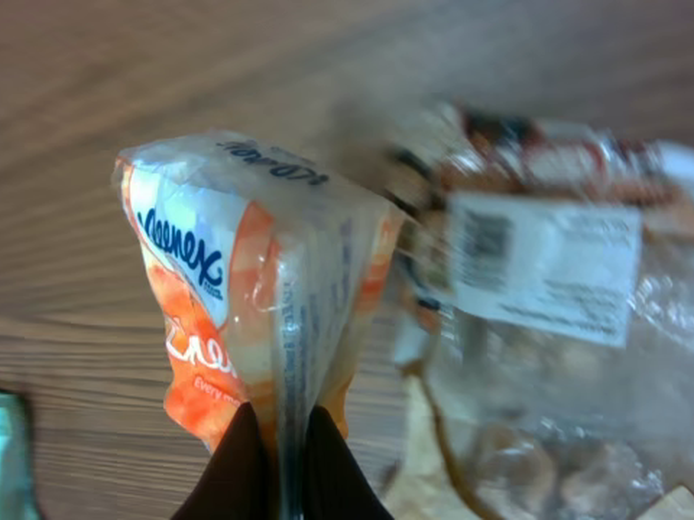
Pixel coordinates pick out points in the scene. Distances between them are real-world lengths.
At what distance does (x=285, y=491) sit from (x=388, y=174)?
0.448 feet

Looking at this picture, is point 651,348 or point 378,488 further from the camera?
point 378,488

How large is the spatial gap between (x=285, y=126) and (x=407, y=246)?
0.239 ft

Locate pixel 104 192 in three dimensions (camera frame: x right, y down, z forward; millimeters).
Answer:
(-118, -33, 217)

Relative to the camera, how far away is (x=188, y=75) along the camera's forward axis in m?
0.20

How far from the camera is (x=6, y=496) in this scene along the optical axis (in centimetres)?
25.8

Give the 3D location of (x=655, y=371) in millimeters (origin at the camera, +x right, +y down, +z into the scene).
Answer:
(93, 34, 152)

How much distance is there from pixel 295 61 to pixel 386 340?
0.12m

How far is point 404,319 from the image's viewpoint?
185 mm

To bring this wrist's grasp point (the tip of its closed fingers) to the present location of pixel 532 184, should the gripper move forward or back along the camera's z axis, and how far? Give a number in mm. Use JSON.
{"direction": "forward", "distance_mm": 48}

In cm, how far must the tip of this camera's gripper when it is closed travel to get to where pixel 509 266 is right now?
8.3

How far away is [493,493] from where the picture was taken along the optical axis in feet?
0.61

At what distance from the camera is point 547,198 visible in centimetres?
14.0

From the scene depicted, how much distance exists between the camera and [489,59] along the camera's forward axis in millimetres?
174

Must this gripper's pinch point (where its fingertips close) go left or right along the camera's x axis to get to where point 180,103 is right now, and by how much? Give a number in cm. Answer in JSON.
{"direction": "left", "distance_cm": 6.3}

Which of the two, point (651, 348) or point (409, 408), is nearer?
point (651, 348)

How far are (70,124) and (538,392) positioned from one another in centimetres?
23.2

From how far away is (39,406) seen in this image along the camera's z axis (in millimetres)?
263

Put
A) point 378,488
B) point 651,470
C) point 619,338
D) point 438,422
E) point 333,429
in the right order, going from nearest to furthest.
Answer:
point 333,429 < point 619,338 < point 651,470 < point 438,422 < point 378,488

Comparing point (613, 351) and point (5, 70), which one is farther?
point (5, 70)

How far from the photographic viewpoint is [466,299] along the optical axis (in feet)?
0.52

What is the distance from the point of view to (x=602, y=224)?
0.444 ft

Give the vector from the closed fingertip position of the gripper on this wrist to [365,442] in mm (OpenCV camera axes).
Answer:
(18, 52, 130)

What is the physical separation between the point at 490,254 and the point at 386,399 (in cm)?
9.8

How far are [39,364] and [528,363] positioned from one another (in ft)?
0.84

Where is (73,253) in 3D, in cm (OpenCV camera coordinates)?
(-14.3, -0.3, 23.0)

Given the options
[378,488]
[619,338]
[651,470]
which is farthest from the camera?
[378,488]
